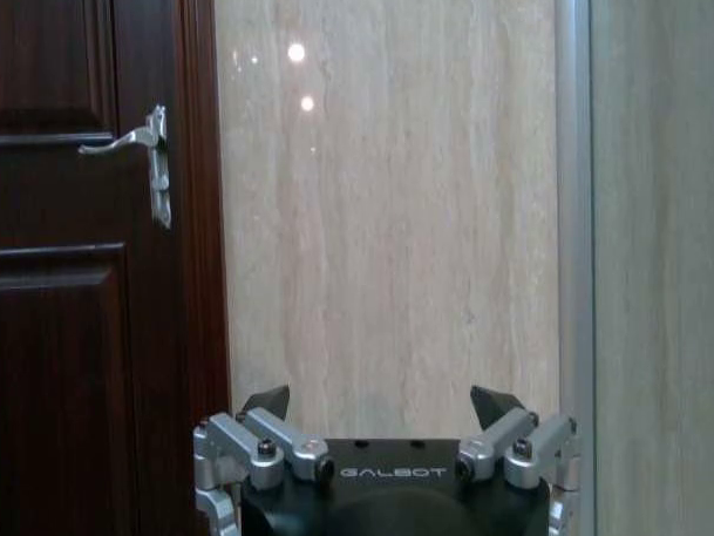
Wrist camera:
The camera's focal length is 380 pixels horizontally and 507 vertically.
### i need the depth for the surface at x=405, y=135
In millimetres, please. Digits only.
568

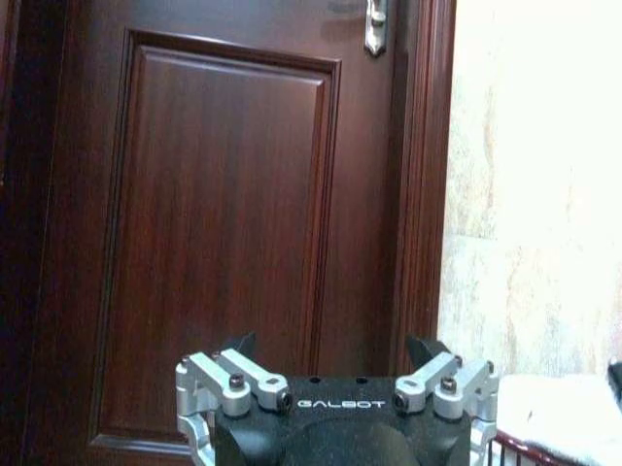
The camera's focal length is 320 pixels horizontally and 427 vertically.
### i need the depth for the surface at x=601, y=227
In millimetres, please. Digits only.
593

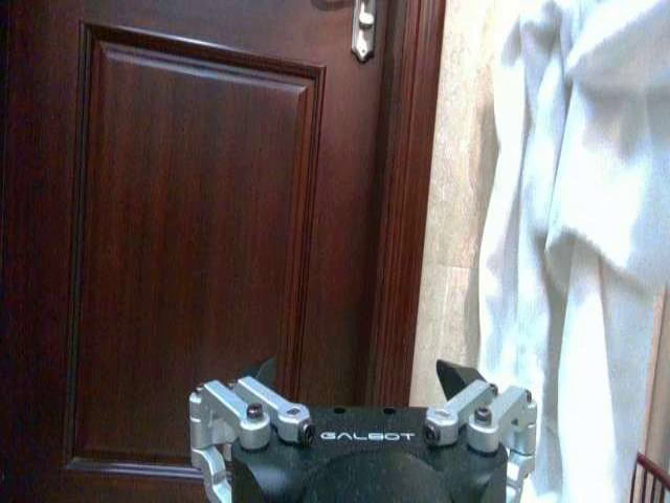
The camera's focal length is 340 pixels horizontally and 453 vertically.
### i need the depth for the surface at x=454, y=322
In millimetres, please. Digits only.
614

